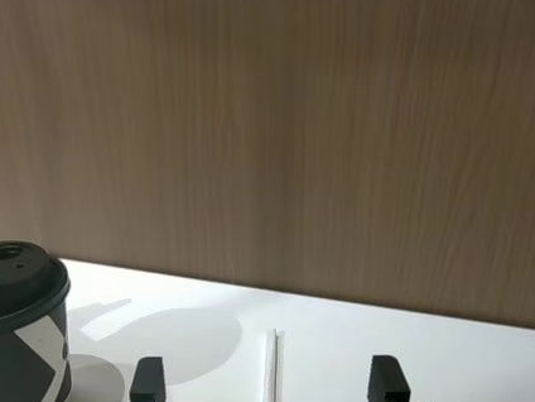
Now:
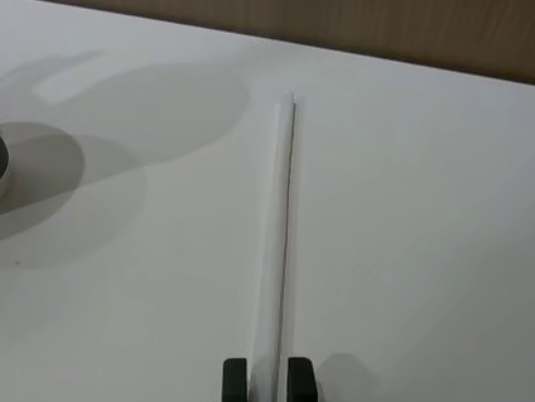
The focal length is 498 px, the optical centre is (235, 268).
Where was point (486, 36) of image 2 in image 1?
[404, 285]
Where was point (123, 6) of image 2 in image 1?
[145, 266]
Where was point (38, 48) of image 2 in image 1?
[83, 298]
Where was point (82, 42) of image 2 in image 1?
[116, 292]
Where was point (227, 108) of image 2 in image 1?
[227, 340]
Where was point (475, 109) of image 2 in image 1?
[404, 334]
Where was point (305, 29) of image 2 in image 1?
[279, 281]
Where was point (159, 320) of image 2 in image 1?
out of view
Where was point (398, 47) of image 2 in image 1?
[345, 292]
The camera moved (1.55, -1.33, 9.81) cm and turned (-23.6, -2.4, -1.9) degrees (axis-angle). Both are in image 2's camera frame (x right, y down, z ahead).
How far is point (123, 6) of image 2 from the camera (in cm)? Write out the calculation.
In image 1: (145, 266)
Lens distortion: small
Without the rotation = (145, 266) rotated by (23.6, 2.4, 1.9) degrees = (163, 46)
Parallax in x = 163 - 123 = 40 px
Pixels from centre = 163 - 235 = -72 px
Depth = (focal length * move right - pixels from centre * move ahead) / parallax = (498 * 1.55 - (-72) * 9.81) / 40 = (771.9 - (-706.32)) / 40 = 1478.22 / 40 = 37.0 cm
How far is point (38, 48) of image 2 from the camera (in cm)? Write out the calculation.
In image 1: (83, 298)
Lens distortion: small
Without the rotation = (83, 298) rotated by (23.6, 2.4, 1.9) degrees = (99, 81)
Parallax in x = 99 - 38 = 61 px
Pixels from centre = 99 - 235 = -136 px
Depth = (focal length * move right - pixels from centre * move ahead) / parallax = (498 * 1.55 - (-136) * 9.81) / 61 = (771.9 - (-1334.16)) / 61 = 2106.06 / 61 = 34.5 cm
